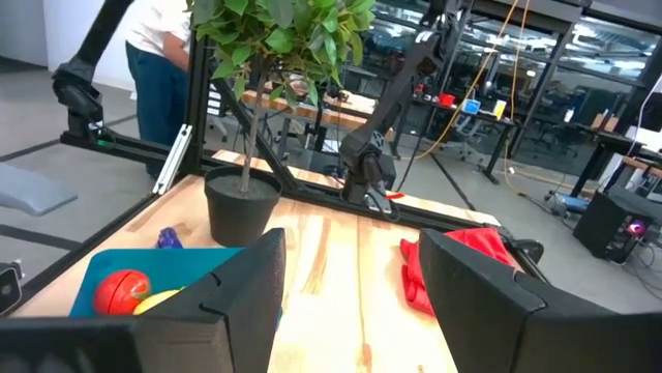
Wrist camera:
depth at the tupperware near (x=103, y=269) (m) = 0.360
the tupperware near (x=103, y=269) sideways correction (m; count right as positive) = -0.252
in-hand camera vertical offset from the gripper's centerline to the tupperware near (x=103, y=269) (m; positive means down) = 0.156
